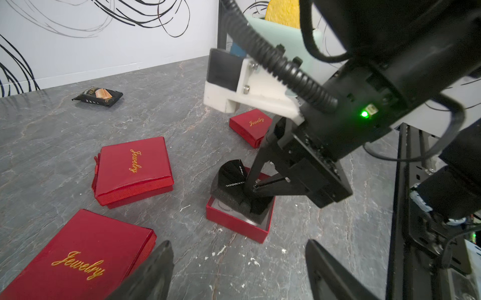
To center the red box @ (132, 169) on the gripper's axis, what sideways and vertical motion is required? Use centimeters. 14.2 cm left; 3.4 cm down
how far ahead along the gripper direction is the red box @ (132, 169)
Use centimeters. approx. 12.8 cm
